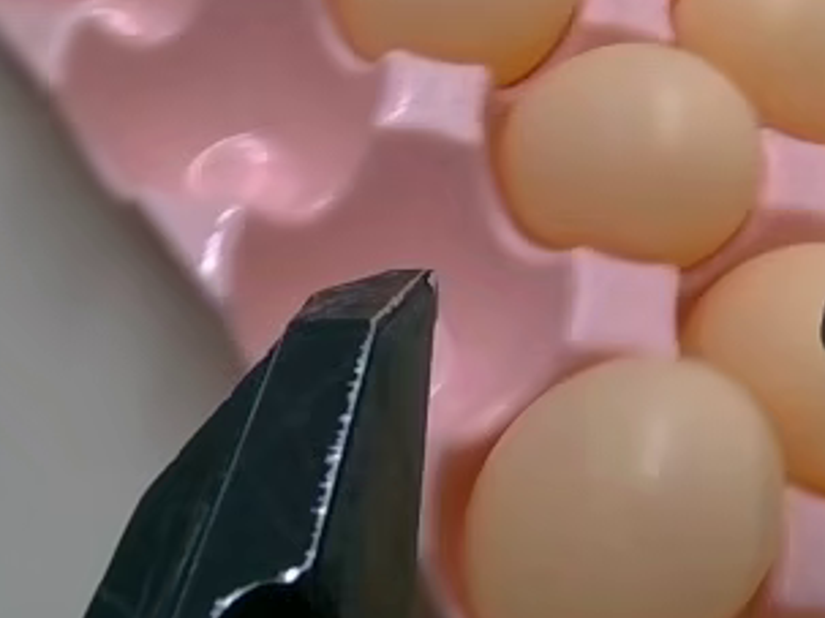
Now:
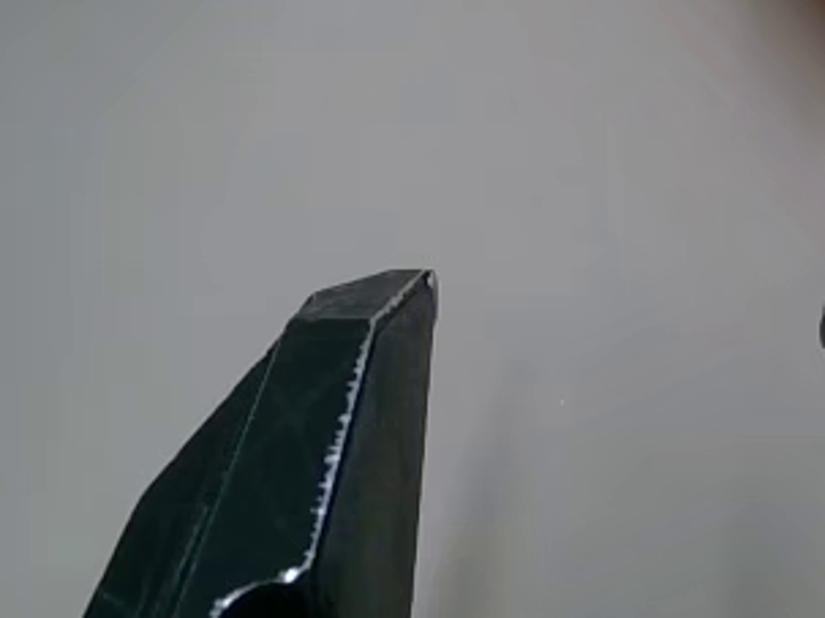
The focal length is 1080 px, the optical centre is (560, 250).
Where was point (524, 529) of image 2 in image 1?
out of view
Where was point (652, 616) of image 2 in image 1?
out of view
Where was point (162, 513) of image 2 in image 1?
on the gripper
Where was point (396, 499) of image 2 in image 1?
on the gripper
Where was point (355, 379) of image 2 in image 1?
on the gripper
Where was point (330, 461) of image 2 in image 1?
on the gripper
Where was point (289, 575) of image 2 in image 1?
on the gripper
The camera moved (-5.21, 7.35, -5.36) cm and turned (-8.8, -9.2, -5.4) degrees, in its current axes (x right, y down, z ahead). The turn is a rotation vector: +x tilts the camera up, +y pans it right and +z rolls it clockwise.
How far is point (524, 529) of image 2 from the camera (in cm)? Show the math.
Match in image 1: out of view, so can't triangulate
Depth ≈ 16.5 cm
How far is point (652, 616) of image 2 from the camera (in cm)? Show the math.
Match in image 1: out of view, so can't triangulate
Depth ≈ 16.0 cm
